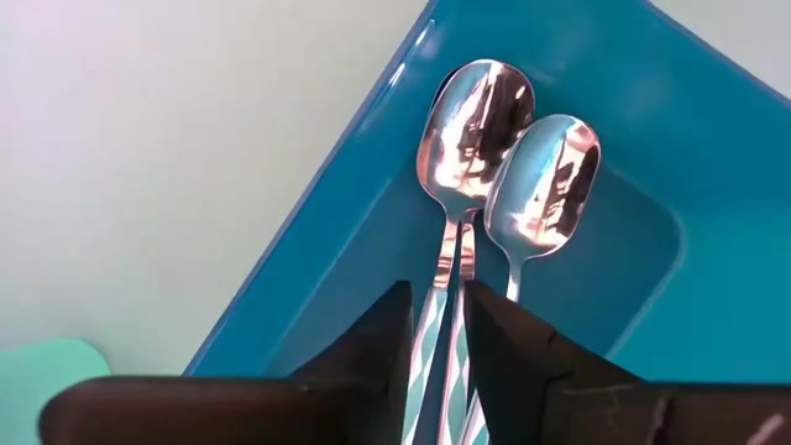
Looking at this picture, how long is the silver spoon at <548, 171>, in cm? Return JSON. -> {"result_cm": 5.6}
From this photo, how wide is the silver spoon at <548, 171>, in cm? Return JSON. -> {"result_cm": 3.1}
